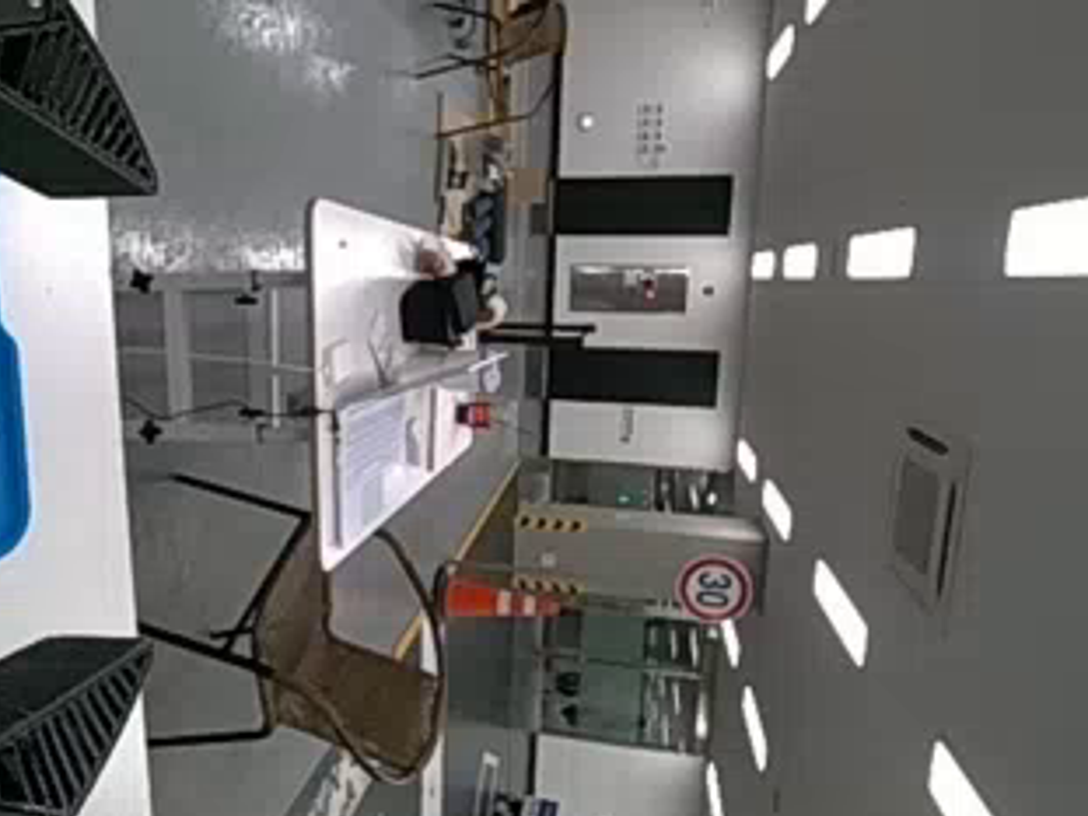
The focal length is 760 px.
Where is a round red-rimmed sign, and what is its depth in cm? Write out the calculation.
Position in the image: (711, 590)
Endpoints: (676, 590), (750, 590)
Span in the image = 750 − 676 = 74 px
Physical span ≈ 45.4 cm
Distance = focal length × physical span / span in the image = 760 × 45.4 / 74 = 466.3 cm
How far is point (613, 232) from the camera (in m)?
8.896
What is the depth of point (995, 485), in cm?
321.5
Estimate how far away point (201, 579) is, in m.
2.225
